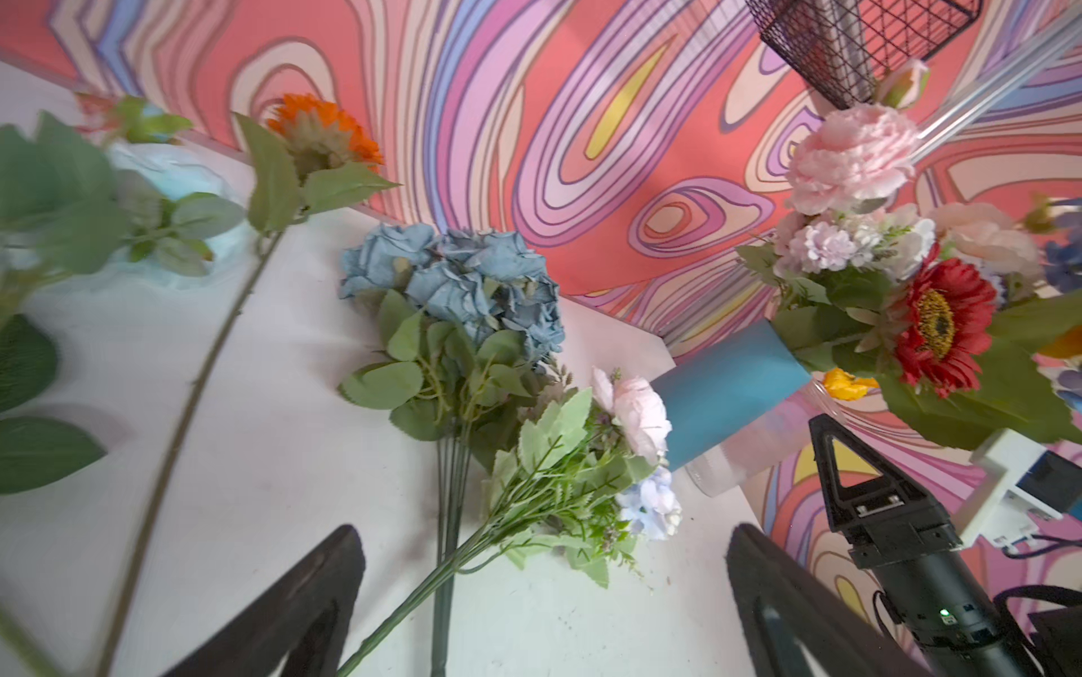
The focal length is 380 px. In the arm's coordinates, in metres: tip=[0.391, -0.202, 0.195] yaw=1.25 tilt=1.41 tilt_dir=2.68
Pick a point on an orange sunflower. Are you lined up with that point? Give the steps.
Orange sunflower: at (324, 137)
Spot straight below the gripper: below the picture
Error right in the picture ≈ -0.156 m
Error up in the picture ≈ 0.339 m
Picture right, in the arm's axes = (cos(yaw), sin(yaw)) = (cos(1.25), sin(1.25)) = (0.315, 0.949)
Picture up, in the arm's axes = (-sin(yaw), cos(yaw)) = (-0.949, 0.315)
Move = error right * picture right + error up * picture up = -0.156 * (0.315, 0.949) + 0.339 * (-0.949, 0.315) = (-0.371, -0.041) m
New position = tip + move = (0.391, -0.202) + (-0.371, -0.041) = (0.020, -0.243) m
Length of the move = sqrt((-0.371)^2 + (-0.041)^2) = 0.373 m
Lined up (within 0.02 m)? 0.373 >= 0.02, so no
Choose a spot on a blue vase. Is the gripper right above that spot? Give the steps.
Blue vase: at (738, 379)
Spot straight below the gripper: below the picture
Error right in the picture ≈ 0.260 m
Error up in the picture ≈ 0.221 m
Picture right, in the arm's axes = (cos(yaw), sin(yaw)) = (cos(1.25), sin(1.25)) = (0.315, 0.949)
Picture up, in the arm's axes = (-sin(yaw), cos(yaw)) = (-0.949, 0.315)
Move = error right * picture right + error up * picture up = 0.260 * (0.315, 0.949) + 0.221 * (-0.949, 0.315) = (-0.128, 0.316) m
New position = tip + move = (0.391, -0.202) + (-0.128, 0.316) = (0.263, 0.114) m
Length of the move = sqrt((-0.128)^2 + 0.316^2) = 0.341 m
Lined up (within 0.02 m)? 0.341 >= 0.02, so no
